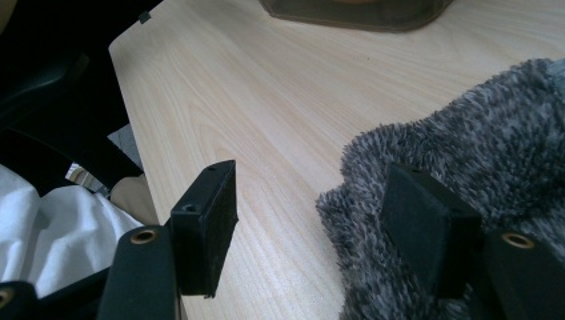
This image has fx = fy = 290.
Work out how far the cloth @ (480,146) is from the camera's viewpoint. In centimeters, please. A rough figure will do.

11

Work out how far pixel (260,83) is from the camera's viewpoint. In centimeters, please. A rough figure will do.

27

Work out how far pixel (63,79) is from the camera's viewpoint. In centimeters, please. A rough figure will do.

38

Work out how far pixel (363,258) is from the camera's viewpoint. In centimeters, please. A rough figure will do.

10

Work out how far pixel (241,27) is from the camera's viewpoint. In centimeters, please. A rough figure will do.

34

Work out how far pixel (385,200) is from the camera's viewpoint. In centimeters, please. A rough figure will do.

11

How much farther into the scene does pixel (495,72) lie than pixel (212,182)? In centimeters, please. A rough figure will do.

9

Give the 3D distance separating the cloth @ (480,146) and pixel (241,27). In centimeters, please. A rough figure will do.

31

